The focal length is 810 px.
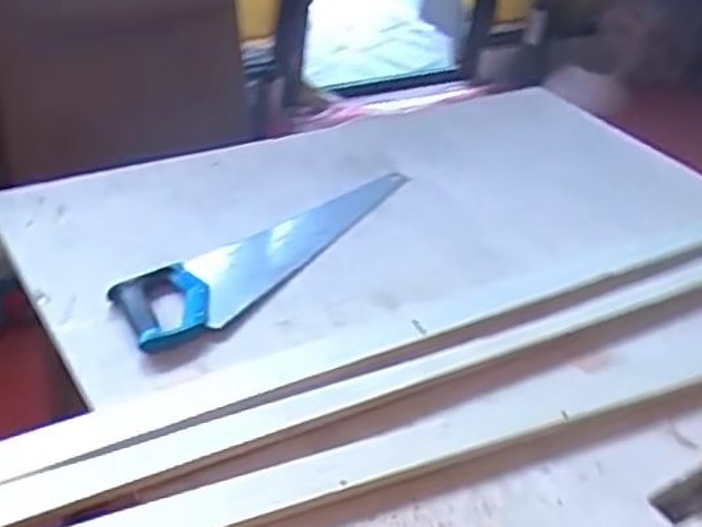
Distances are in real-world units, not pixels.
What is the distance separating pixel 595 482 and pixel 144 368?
526 millimetres

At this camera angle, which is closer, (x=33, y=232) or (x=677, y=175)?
(x=33, y=232)

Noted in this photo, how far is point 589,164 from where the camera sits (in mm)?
1490

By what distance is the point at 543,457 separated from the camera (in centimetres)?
94.1

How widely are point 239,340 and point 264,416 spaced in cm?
15.2

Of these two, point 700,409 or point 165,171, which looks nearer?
point 700,409

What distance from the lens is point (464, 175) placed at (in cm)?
147.5

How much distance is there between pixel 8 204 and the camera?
3.770 ft

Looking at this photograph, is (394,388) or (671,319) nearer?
(394,388)

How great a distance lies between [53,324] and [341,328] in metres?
0.371

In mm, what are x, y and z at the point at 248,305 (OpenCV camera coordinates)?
(-141, 57, 1096)

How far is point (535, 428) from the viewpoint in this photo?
969 mm

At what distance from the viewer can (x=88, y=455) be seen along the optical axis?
82.1 centimetres

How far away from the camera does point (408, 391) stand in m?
0.980

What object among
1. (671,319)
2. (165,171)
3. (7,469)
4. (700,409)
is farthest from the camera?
(165,171)

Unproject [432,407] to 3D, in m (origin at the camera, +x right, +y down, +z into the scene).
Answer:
(0.093, 0.169, 0.969)

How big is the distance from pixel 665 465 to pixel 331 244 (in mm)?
518

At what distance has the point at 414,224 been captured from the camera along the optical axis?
135.6 cm

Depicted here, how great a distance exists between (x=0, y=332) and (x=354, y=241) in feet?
3.569

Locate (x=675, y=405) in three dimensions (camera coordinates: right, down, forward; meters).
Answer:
(0.388, 0.172, 1.042)

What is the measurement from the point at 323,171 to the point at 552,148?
1.361 ft

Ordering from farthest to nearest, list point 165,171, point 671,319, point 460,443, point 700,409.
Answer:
1. point 165,171
2. point 671,319
3. point 700,409
4. point 460,443

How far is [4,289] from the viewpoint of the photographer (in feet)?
6.316
